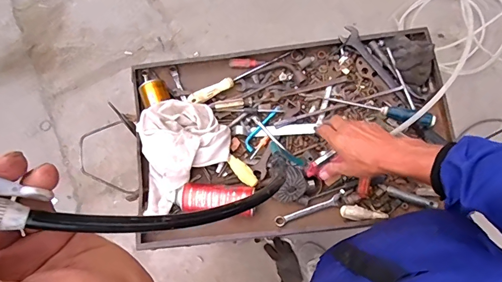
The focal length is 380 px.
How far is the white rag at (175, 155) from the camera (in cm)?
78.3
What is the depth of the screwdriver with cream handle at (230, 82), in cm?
83.4
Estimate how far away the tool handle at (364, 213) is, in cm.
74.2
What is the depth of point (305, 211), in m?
0.76
